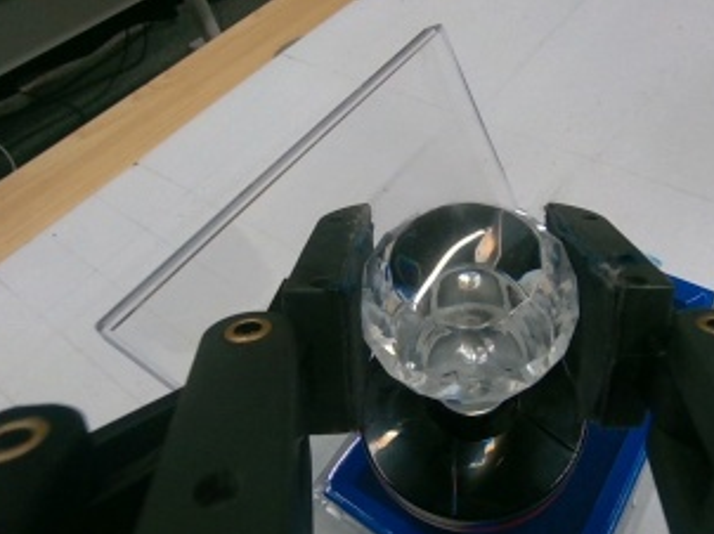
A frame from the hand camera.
I'm about to grab the faceted crystal knob near (469, 277). How wide is it in centimeters? Format: JSON
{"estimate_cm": 3.8}
Compute the depth of the faceted crystal knob near (469, 277) in camera coordinates. [centimeters] Format: JSON
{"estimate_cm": 9.0}
